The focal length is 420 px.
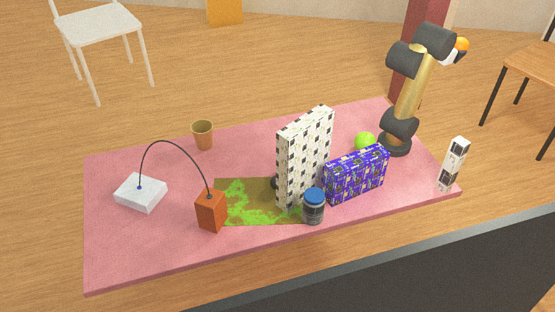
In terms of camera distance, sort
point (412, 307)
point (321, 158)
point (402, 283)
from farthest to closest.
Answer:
point (321, 158) > point (412, 307) > point (402, 283)

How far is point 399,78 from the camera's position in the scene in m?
2.67

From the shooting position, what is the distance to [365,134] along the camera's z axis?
1507 mm

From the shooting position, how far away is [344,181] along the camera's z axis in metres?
1.30

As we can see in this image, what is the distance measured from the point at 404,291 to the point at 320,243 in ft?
3.90

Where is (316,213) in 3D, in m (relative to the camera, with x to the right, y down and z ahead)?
(0.114, 0.169, 1.256)

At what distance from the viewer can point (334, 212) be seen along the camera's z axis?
4.419 feet

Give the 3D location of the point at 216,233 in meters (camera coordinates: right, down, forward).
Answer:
(-0.184, 0.234, 1.282)

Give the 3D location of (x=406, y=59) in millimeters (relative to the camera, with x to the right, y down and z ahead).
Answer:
(403, -304, 1334)

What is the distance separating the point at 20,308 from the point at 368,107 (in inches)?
66.31

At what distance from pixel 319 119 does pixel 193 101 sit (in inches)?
71.01

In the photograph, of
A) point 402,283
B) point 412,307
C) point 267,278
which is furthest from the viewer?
point 267,278

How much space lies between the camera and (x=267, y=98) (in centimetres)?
286.4

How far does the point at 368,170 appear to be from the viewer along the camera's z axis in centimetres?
132.7

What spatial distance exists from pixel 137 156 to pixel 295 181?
62.0 cm

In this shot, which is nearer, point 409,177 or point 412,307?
point 412,307

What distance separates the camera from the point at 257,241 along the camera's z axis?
1.27 m

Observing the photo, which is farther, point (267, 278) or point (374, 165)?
point (267, 278)

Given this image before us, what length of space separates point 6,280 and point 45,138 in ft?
3.17

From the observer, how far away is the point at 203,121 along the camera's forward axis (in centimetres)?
153.5

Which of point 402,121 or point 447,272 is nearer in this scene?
point 447,272

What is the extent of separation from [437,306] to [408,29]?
1882 mm

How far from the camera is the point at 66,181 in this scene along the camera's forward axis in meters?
2.31
